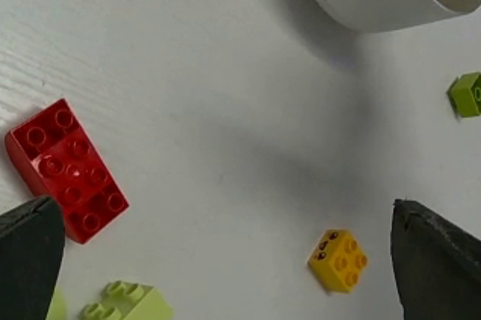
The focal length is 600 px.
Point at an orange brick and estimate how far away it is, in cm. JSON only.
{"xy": [336, 258], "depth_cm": 40.7}
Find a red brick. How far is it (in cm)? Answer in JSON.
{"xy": [68, 168], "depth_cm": 27.7}
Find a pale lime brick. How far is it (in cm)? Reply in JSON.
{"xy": [124, 316], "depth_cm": 28.0}
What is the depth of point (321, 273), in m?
0.413
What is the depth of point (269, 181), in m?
0.393
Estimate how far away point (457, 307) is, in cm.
10.2
